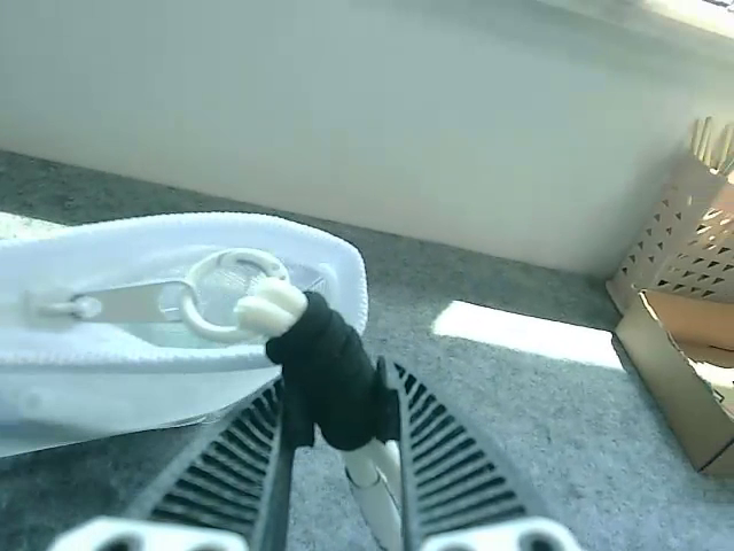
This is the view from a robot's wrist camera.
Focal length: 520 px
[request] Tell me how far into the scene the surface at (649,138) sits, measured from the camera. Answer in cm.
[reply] Approximately 47.6 cm.
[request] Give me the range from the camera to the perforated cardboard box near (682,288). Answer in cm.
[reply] About 49.7 cm.
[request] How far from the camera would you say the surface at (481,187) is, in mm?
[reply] I'd say 503 mm.
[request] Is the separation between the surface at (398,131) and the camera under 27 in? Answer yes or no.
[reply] Yes.
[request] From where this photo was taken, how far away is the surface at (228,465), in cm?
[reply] Estimated at 8.8 cm.
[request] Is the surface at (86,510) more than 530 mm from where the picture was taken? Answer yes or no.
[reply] No.
